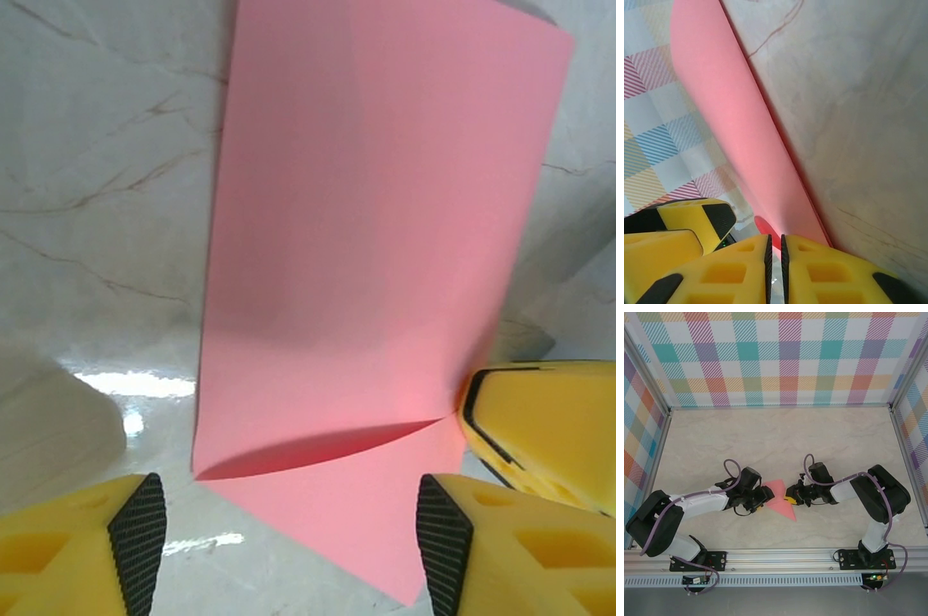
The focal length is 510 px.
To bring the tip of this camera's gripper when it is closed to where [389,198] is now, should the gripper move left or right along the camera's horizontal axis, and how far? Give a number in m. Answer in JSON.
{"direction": "right", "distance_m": 0.022}

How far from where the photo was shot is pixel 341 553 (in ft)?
0.521

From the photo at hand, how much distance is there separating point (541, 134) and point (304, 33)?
8.2 centimetres

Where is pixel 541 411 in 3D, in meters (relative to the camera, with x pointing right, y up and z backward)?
(0.058, -0.026, -0.128)

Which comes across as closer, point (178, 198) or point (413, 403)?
point (178, 198)

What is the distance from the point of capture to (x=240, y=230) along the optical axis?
0.309 ft

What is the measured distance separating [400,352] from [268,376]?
0.042 m

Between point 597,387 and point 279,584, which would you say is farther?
point 279,584

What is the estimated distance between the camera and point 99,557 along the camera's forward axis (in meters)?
0.063

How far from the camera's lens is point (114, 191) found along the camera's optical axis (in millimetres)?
78

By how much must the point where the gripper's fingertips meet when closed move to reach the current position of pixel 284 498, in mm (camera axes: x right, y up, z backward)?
(-3, -15, -39)

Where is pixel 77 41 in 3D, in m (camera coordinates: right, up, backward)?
(-0.032, 0.037, -0.067)

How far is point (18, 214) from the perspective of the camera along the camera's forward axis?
71 millimetres

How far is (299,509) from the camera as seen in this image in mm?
138

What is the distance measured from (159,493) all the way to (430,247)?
0.085 meters

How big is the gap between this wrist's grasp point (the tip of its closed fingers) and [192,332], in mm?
36

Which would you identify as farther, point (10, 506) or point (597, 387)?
point (597, 387)

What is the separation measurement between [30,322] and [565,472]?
119 mm

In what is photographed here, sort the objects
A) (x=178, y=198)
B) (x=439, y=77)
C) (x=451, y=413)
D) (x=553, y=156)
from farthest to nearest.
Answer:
(x=451, y=413)
(x=553, y=156)
(x=439, y=77)
(x=178, y=198)

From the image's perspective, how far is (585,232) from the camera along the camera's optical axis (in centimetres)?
17.4

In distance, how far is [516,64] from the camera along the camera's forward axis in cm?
12.2

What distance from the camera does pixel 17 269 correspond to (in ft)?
0.241

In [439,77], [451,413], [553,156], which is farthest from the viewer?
[451,413]

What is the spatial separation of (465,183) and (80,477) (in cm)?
10.9

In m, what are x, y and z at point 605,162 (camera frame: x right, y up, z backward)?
(0.095, 0.047, -0.164)

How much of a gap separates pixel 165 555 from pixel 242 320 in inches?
2.33

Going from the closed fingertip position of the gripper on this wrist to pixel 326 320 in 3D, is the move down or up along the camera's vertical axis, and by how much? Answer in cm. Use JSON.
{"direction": "up", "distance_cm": 3.3}
